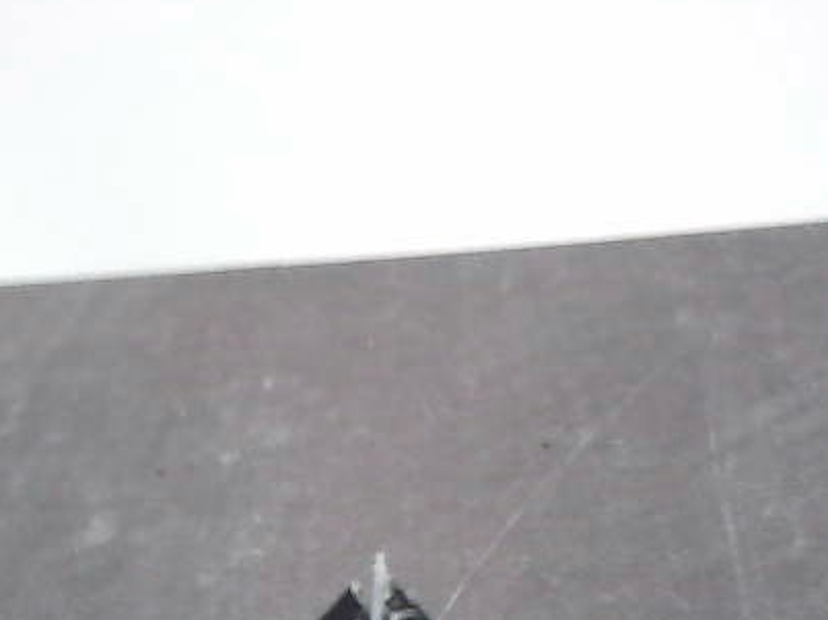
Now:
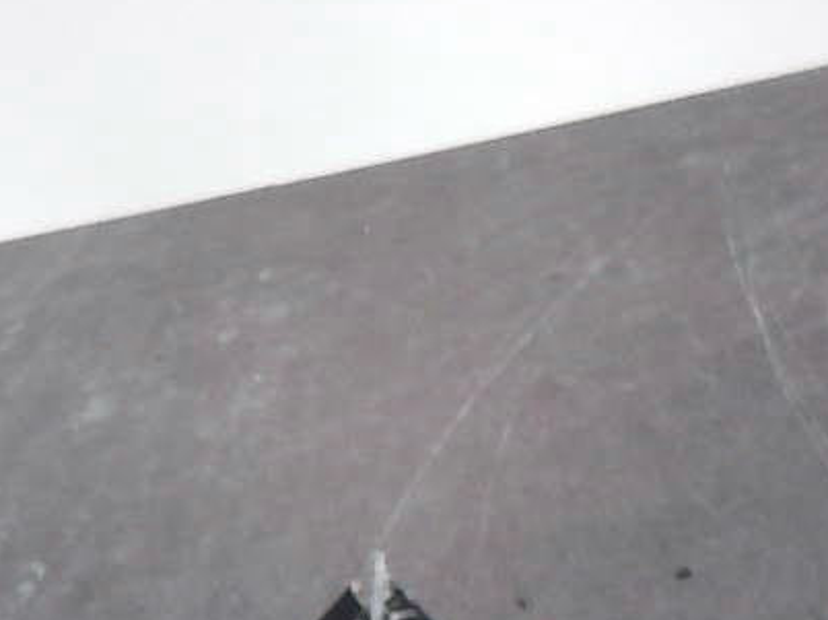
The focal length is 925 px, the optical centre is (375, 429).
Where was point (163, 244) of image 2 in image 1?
[168, 322]
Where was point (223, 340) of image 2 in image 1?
[225, 463]
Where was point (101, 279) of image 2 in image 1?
[105, 357]
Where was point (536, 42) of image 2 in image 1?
[550, 166]
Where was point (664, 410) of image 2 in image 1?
out of view
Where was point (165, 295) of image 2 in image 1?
[169, 392]
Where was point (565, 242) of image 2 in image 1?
[559, 400]
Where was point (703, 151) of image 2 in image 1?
[695, 310]
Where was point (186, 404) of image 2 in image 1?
[187, 540]
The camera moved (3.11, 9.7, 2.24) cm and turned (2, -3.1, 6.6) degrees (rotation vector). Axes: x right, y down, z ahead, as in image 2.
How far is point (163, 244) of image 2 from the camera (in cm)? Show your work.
In image 1: (168, 322)
Lens distortion: small
Corrected for the turn = (168, 322) rotated by (-2, 3.1, -6.6) degrees = (212, 377)
Shift in y = 377 - 244 = 133 px
Pixels from centre = 377 - 429 = -52 px
Depth = (focal length · move down - pixels from centre · move ahead) / shift = (925 · 9.7 - (-52) · 2.24) / 133 = (8972.5 - (-116.48)) / 133 = 9088.98 / 133 = 68.3 cm
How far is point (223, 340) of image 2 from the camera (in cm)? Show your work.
In image 1: (225, 463)
Lens distortion: small
Corrected for the turn = (225, 463) rotated by (-2, 3.1, -6.6) degrees = (282, 509)
Shift in y = 509 - 340 = 169 px
Pixels from centre = 509 - 429 = 80 px
Depth = (focal length · move down - pixels from centre · move ahead) / shift = (925 · 9.7 - 80 · 2.24) / 169 = (8972.5 - 179.2) / 169 = 8793.3 / 169 = 52.0 cm
